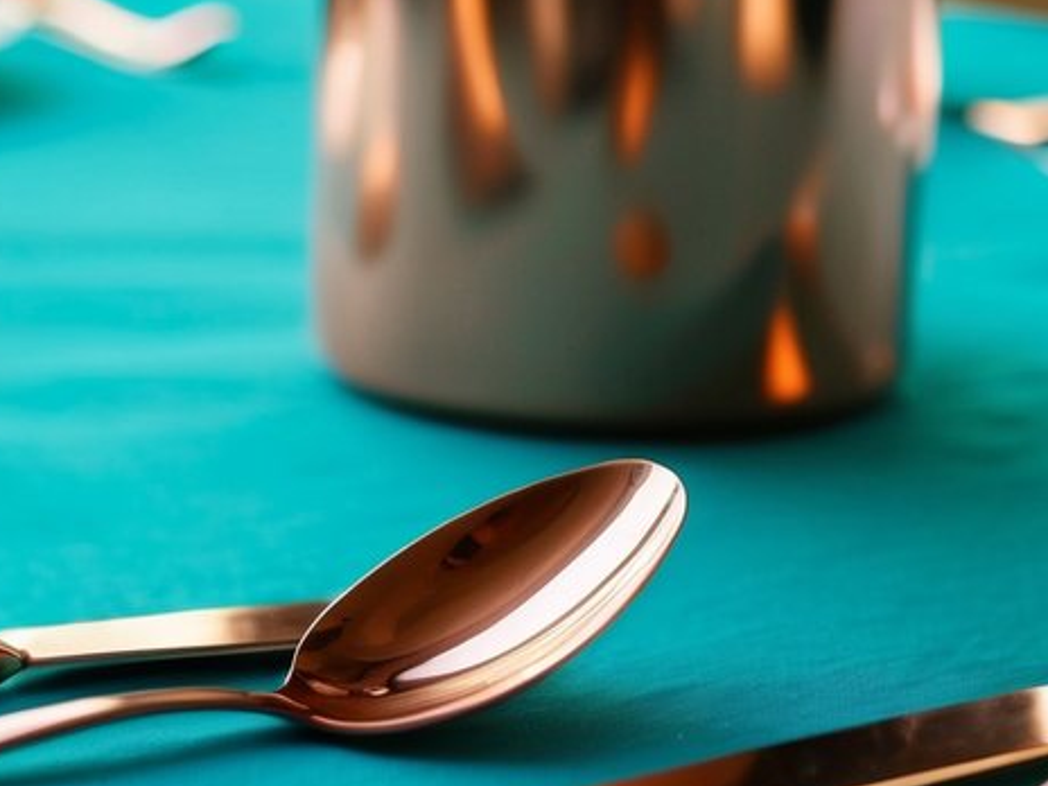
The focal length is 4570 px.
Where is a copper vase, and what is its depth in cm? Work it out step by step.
Position in the image: (610, 150)
Edges: (321, 73), (909, 226)
Span in the image = √((909 - 321)² + (226 - 73)²) = 608 px
Physical span ≈ 12.6 cm
Distance = focal length · physical span / span in the image = 4570 · 12.6 / 608 = 94.7 cm
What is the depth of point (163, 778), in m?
0.724
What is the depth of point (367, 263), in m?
0.961
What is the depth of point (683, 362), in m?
0.934
